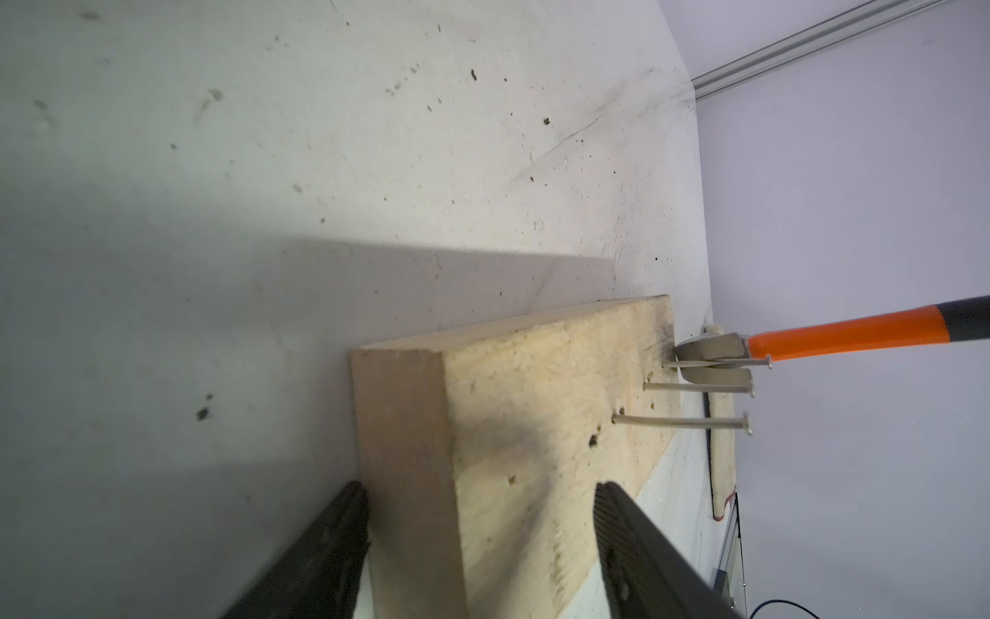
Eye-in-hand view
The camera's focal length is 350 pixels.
How should I move, left or right, to get my gripper in line with the wood block seen at 535,408?

In the photo, the wood block seen at 535,408 is found to the right of the gripper.

In the gripper frame, where vertically is the wood block seen at 535,408 compared with the gripper's line of pointing? Roughly is fine.

Measured in the wrist cam image, the wood block seen at 535,408's vertical distance from the end effector's aim line is 2 cm up.

